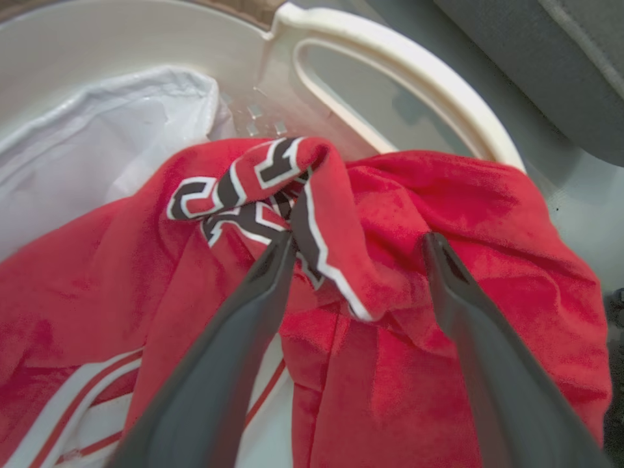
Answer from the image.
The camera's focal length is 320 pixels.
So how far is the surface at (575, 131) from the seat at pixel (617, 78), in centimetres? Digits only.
8.0

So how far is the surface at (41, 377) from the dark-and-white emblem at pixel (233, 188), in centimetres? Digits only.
11.2

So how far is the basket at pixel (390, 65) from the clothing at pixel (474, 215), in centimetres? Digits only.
5.5

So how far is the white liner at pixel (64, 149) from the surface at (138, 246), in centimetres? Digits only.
4.4

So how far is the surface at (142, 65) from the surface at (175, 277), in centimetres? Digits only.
8.0

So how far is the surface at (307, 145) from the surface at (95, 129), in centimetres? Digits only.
8.6

